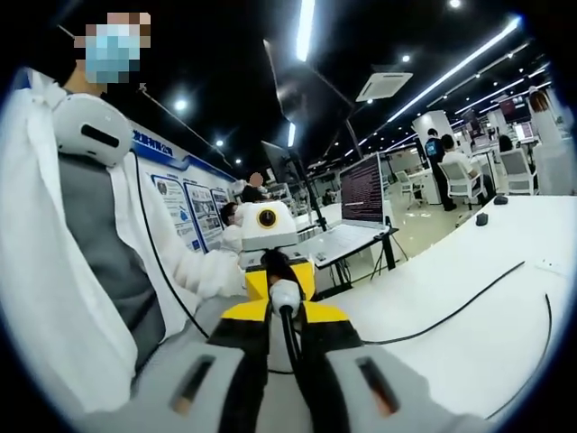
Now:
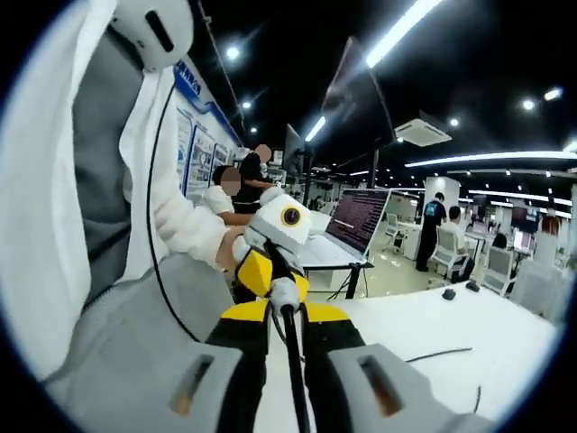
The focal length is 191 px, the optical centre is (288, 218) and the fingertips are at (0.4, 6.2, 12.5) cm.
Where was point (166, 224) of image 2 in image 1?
[188, 279]
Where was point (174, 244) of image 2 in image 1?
[203, 291]
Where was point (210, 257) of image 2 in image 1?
[239, 289]
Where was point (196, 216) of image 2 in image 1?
[209, 261]
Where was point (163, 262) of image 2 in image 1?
[199, 310]
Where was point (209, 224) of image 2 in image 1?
[223, 262]
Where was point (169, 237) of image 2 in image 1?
[196, 288]
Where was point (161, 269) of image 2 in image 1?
[198, 317]
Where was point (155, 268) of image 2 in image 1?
[194, 317]
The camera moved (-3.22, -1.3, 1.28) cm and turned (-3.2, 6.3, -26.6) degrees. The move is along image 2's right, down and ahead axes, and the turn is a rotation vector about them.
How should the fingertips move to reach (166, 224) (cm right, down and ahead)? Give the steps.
In image 1: (188, 279)
Lens distortion: too large to triangulate
Depth ≈ 27.7 cm
Right of the camera ≈ -20.7 cm
Down from the camera ≈ 1.0 cm
Offset = (right, down, depth) − fingertips = (-20.7, 1.0, 27.7) − (0.4, 6.2, 12.5) = (-21.1, -5.2, 15.2) cm
Is that point where the fingertips would close? no
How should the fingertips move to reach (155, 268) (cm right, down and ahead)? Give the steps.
In image 1: (194, 317)
Lens distortion: noticeable, but triangulation still works here
With the camera's turn undone = (194, 317) rotated by (3.2, -6.3, 26.6) degrees = (134, 251)
Parallax in x = 134 − 155 = -21 px
Pixels from centre = 134 − 288 = -154 px
Depth = (focal length × move right − pixels from centre × move ahead) / parallax = (191 × (-3.22) − (-154) × 1.28) / (-21) = (-615.02 − (-197.12)) / (-21) = -417.9 / (-21) = 19.9 cm
Right of the camera ≈ -17.3 cm
Down from the camera ≈ 6.5 cm
Offset = (right, down, depth) − fingertips = (-17.3, 6.5, 19.9) − (0.4, 6.2, 12.5) = (-17.7, 0.3, 7.4) cm
Is that point where the fingertips would close? no
